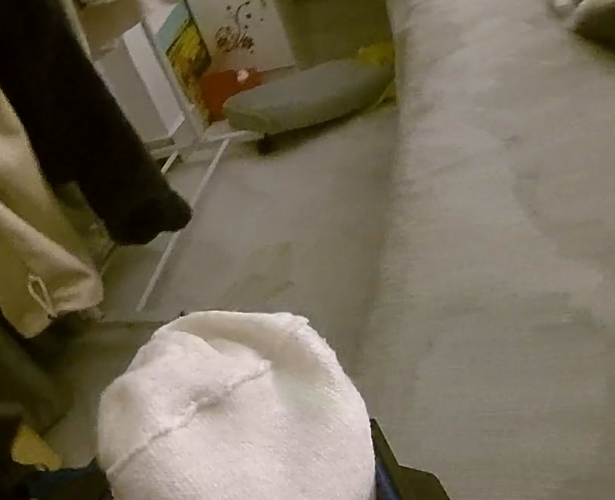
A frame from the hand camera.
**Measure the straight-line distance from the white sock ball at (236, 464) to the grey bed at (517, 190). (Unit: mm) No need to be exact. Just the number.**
239

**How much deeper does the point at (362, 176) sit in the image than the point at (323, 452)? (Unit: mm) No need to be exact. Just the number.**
990

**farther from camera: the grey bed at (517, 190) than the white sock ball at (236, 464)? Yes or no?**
yes

